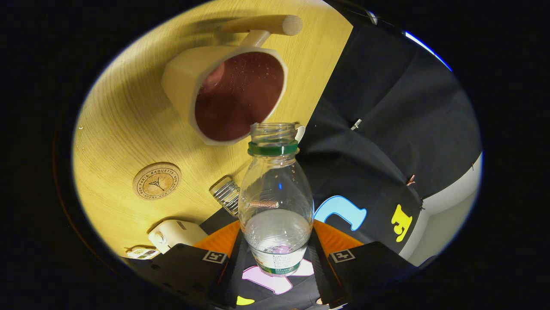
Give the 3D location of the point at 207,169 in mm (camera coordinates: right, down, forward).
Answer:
(-153, 23, 279)

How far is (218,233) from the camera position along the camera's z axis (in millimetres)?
101

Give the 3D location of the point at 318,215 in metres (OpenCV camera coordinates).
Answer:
(0.192, 0.298, 0.605)

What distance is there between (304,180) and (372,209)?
84.7 centimetres

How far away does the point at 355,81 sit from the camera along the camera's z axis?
66.6 centimetres

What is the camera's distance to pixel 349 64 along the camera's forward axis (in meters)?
0.604

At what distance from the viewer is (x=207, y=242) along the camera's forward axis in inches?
3.31

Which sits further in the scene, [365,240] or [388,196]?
[388,196]

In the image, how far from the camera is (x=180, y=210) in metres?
0.274

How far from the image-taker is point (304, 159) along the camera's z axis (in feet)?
2.501

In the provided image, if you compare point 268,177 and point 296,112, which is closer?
point 268,177

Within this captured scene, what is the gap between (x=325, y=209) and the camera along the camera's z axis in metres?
0.625

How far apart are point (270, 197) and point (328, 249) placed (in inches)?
2.46

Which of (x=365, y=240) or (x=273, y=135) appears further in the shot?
(x=365, y=240)

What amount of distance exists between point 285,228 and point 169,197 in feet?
0.834

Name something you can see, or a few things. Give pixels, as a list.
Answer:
- cream cup (227,92)
- clear plastic bottle (275,202)

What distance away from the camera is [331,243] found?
84mm

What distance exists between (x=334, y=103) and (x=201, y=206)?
1.013 meters
